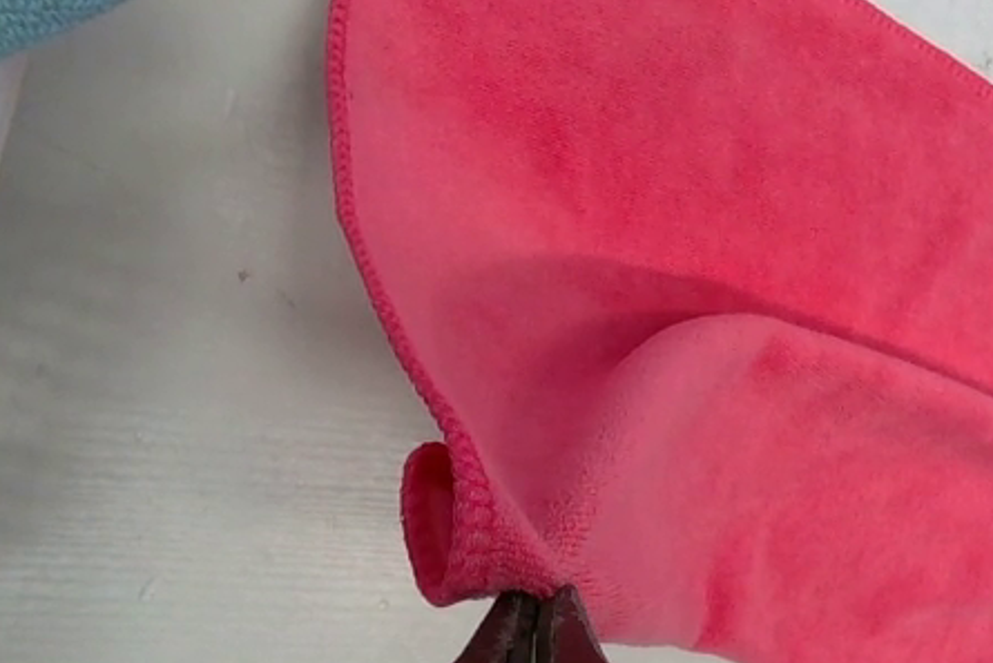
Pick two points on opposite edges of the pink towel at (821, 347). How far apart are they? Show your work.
True span ≈ 22.1 cm
Opposite edges: (726, 655), (918, 39)
Apparent span = √((918 - 726)² + (655 - 39)²) = 645 px
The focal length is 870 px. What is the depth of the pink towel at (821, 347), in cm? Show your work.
Depth = focal length × true span / apparent span = 870 × 22.1 / 645 = 29.8 cm
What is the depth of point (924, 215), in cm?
30.3
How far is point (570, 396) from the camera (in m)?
0.269
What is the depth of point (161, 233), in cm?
22.3
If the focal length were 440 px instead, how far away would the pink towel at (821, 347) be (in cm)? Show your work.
Depth = focal length × true span / apparent span = 440 × 22.1 / 645 = 15.1 cm
